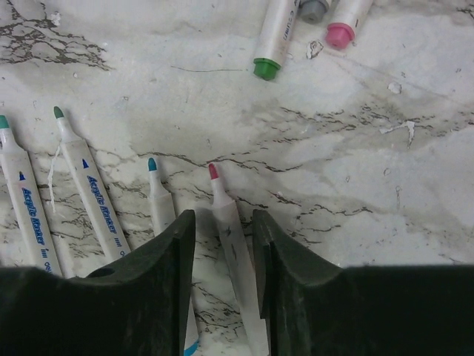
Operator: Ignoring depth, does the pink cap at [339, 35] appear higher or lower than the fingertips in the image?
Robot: higher
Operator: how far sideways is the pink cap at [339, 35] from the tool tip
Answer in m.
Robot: right 0.051
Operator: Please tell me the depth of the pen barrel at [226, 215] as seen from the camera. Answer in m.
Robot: 0.151
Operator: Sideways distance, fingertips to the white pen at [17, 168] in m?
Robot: left 0.112
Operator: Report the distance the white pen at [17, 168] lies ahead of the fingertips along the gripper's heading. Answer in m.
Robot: 0.025
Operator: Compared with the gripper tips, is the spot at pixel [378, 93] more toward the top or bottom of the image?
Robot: top
